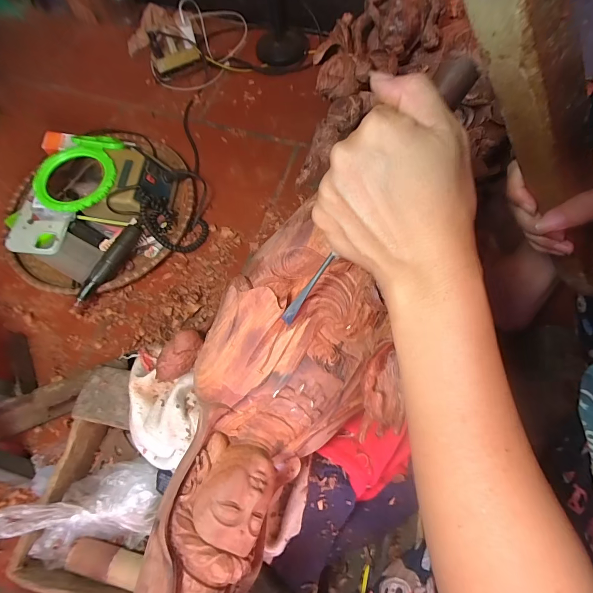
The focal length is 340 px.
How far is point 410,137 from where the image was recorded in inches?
6.38

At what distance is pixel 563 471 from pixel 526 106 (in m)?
0.314

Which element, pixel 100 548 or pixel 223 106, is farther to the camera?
pixel 223 106

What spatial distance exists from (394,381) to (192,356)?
0.164m

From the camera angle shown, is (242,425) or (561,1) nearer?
(561,1)

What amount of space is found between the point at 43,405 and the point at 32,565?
0.181 m

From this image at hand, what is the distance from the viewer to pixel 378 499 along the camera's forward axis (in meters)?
0.330

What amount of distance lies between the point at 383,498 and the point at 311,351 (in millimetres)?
197

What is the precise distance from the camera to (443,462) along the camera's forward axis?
0.549 feet

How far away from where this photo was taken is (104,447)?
0.420 metres

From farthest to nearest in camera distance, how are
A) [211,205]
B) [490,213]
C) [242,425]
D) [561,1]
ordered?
1. [211,205]
2. [490,213]
3. [242,425]
4. [561,1]

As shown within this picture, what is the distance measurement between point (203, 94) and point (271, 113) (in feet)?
0.540

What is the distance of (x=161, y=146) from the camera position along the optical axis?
656 mm

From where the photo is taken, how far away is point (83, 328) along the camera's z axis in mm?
546

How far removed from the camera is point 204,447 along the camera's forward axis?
9.11 inches

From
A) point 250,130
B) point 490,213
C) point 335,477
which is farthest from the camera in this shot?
point 250,130

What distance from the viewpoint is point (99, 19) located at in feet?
2.593

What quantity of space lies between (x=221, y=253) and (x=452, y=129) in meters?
0.474

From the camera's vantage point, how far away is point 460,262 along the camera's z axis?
0.545 ft

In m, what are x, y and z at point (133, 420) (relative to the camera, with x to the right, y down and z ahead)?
(-0.168, 0.128, 0.348)

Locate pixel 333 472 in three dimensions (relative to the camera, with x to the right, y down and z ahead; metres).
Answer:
(0.033, 0.157, 0.300)

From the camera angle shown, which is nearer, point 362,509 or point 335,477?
point 335,477

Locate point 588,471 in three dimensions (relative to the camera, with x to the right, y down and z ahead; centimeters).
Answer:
(25.1, 15.1, 28.9)
